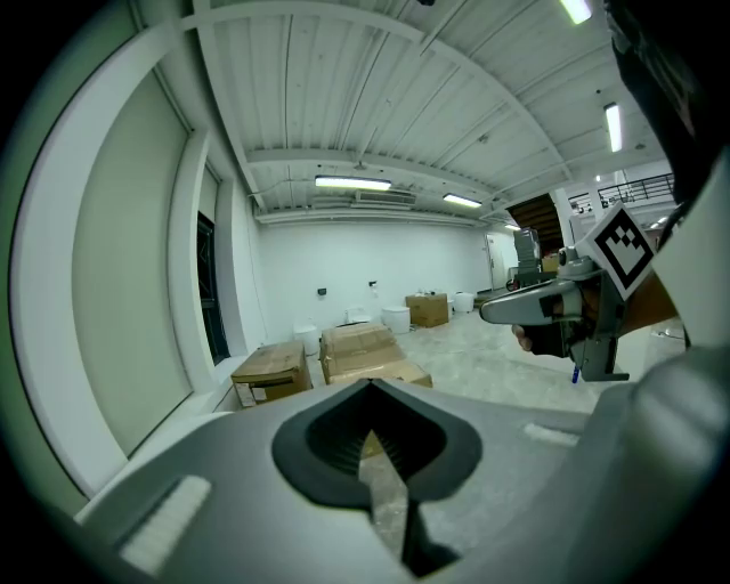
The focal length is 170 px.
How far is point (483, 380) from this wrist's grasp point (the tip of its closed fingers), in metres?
1.742

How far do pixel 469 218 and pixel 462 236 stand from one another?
1.783 feet

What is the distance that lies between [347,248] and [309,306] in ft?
4.409

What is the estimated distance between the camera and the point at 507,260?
16.862 ft

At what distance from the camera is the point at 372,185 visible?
2.257m

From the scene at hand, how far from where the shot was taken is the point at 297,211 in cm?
266.8

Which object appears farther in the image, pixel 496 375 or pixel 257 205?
pixel 257 205

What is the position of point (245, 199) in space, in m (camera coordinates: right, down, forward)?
(-1.715, -1.389, 2.031)

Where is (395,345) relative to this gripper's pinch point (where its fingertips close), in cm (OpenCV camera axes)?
(22.1, 32.0, 112.2)

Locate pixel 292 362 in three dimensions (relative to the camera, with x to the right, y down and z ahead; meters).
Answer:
(-0.495, 0.469, 1.101)

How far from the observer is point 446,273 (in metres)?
4.145

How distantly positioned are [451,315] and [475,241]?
2.655m

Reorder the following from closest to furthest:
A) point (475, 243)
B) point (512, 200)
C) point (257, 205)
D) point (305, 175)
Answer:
1. point (305, 175)
2. point (257, 205)
3. point (512, 200)
4. point (475, 243)

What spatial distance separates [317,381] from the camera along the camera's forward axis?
179.7 centimetres

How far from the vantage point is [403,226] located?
12.298 ft

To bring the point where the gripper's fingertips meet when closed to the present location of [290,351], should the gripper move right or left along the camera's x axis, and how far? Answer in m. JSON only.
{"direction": "left", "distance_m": 0.613}

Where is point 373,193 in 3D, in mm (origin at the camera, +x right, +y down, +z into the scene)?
(163, -1748, 2725)

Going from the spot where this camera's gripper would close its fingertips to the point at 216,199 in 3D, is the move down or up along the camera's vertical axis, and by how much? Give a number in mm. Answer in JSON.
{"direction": "up", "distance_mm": 1152}

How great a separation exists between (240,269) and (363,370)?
178.4cm

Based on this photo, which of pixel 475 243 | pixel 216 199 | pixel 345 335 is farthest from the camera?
pixel 475 243

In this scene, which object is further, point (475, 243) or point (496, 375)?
point (475, 243)

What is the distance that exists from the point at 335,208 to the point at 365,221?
2.505 ft

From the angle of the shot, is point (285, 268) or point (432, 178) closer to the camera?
point (432, 178)

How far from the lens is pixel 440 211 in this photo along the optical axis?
3860 mm

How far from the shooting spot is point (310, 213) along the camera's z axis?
275.6 centimetres

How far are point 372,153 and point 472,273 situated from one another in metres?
4.167

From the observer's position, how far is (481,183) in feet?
8.714
